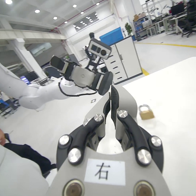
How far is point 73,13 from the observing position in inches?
195.58

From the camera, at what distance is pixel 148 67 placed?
7.474 ft

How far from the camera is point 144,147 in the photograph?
65 mm

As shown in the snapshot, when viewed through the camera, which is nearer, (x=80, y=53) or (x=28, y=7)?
(x=28, y=7)

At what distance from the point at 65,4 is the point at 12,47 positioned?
3.048 metres

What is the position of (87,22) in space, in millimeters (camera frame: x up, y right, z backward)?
(4582, -625, -5357)

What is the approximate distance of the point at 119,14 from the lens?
15.978 feet

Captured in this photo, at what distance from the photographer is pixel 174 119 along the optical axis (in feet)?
0.860

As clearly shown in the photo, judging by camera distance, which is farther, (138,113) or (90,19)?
(90,19)

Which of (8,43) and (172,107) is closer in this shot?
(172,107)

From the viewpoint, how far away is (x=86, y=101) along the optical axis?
2.500 metres

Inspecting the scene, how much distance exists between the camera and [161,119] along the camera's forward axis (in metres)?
0.289

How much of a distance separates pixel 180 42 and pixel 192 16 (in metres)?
1.038

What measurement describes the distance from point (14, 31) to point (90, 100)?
4.220 m

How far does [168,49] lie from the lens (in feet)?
8.417

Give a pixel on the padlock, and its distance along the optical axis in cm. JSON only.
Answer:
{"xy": [146, 112], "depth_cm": 30.7}

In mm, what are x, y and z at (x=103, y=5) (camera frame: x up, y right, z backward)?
(5314, 299, -4874)

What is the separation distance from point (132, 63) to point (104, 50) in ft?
6.792
